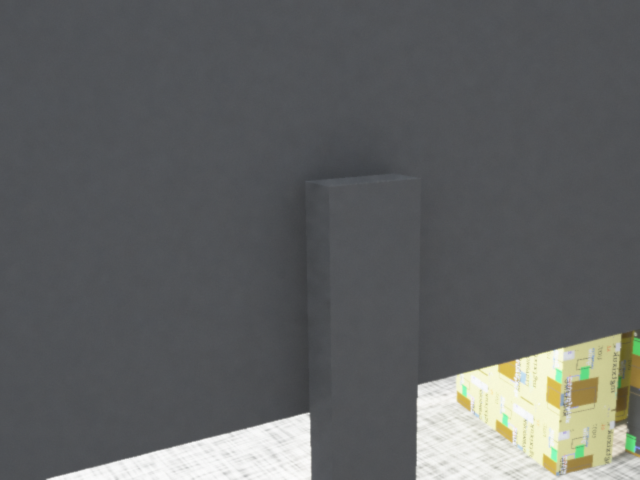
Is it point (521, 444) or point (158, 322) that's closer to the camera? Answer: Point (158, 322).
Tell me the distance between the camera and point (411, 476). Answer: 41.7 centimeters.
depth check: point (521, 32) vs point (330, 224), which is farther Answer: Point (521, 32).
Please verify whether the lens is less than 170 centimeters from point (624, 411). Yes or no? Answer: Yes.
How far does point (386, 339) lie from the point of view of this shot? Answer: 39.0 centimeters.
Estimate the true distance between point (521, 32) and point (158, 322). Answer: 26.6 centimeters.
